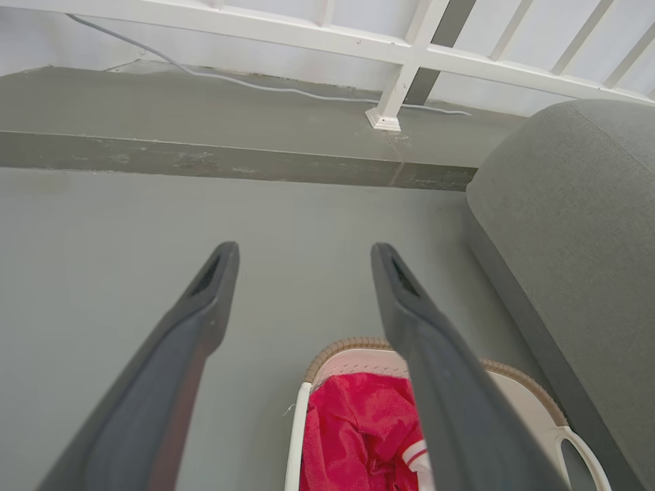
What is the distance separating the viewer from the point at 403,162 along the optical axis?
0.736 meters

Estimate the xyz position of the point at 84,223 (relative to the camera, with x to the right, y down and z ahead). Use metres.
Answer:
(-0.394, -0.036, 0.499)

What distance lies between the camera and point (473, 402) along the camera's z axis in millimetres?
65

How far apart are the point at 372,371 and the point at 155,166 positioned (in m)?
0.513

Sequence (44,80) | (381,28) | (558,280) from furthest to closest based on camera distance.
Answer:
(381,28) > (44,80) > (558,280)

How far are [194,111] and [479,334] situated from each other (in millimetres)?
677

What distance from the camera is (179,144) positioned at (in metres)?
0.574

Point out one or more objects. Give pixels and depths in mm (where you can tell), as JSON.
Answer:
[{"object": "loose cable", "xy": [238, 81]}, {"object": "basket", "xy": [334, 352], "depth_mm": 346}, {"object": "raised step", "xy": [129, 154], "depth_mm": 560}]

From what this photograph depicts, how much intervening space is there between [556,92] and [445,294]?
0.620 m

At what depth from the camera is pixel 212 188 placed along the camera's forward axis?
62.4 cm

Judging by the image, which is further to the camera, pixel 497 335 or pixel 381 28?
pixel 381 28

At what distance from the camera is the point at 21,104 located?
0.524 m

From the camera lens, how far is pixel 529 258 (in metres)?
0.522

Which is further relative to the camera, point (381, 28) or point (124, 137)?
point (381, 28)

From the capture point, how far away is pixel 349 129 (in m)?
0.763

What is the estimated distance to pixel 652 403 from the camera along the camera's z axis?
14.97 inches

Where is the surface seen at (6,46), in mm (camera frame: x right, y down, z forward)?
(-610, -382, 538)

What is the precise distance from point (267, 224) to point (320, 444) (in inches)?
14.58
